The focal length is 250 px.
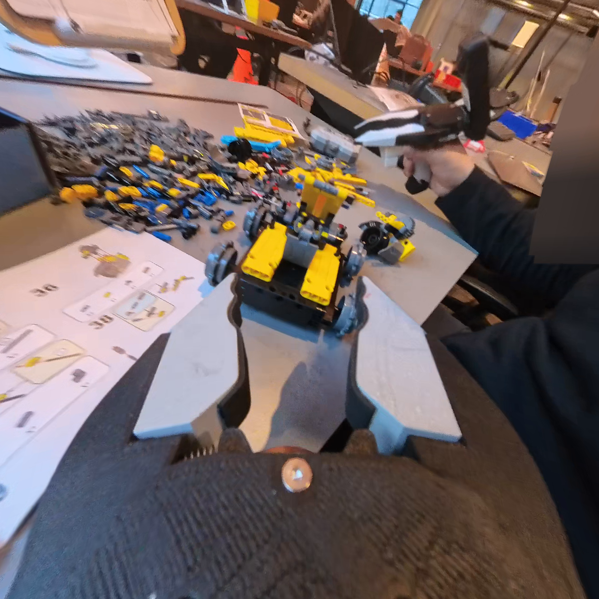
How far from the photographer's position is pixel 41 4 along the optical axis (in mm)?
293

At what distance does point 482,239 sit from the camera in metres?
0.423

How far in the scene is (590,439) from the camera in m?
0.158

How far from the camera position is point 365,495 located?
0.154ft

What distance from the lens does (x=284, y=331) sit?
0.688 feet

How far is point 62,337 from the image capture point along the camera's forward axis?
0.492 feet

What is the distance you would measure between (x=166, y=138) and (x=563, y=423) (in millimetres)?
498

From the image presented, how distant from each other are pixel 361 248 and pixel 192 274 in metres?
0.163

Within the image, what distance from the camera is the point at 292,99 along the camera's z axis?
6.314 feet

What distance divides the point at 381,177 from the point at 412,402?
22.76 inches

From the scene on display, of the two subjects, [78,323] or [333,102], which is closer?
[78,323]

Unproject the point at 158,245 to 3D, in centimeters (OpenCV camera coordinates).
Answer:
(-12.7, -4.9, 22.7)

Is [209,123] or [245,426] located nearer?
[245,426]

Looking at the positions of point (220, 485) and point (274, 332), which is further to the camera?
point (274, 332)

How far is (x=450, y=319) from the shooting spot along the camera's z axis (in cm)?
42.6

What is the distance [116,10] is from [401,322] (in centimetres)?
59.6

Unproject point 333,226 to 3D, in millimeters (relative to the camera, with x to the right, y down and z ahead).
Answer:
(37, -78, 268)

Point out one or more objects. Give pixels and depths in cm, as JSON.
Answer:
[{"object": "blocky yellow-and-black brick vehicle", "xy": [291, 259], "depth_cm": 20.1}, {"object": "grey table", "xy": [421, 285], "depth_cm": 31.9}]
